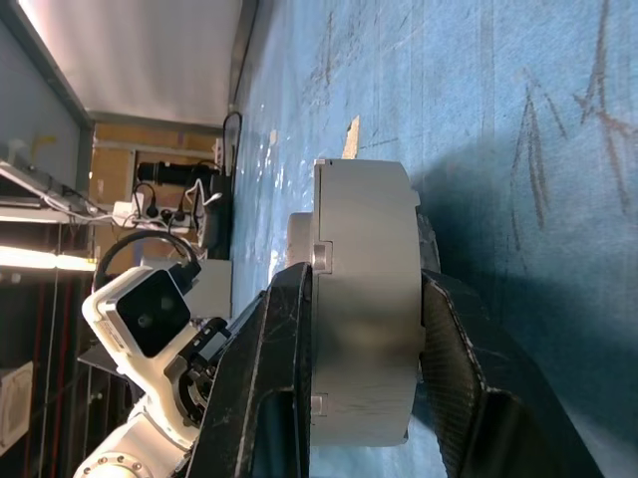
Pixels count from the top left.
the housing at pixel 363,300 z distance from camera (cm): 8.9
the surface at 20,49/the surface at 90,110 farther from lens: surface at 90,110
farther from viewpoint the surface at 402,460 vs the surface at 225,61: surface at 225,61
the surface at 401,73 depth (from camera) (cm): 17.0
depth of the surface at 117,436 (cm): 26.6
